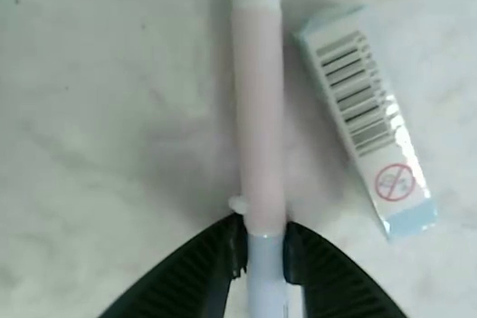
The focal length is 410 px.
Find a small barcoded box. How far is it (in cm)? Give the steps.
Pixel: (369, 118)
Edges: (325, 14), (418, 231)
Span in the image = √((418 - 325)² + (231 - 14)²) = 236 px
Actual span ≈ 6.1 cm
Depth = focal length · actual span / span in the image = 410 · 6.1 / 236 = 10.6 cm
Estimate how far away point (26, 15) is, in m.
0.097
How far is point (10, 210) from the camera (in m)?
0.113
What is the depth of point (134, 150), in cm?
10.9
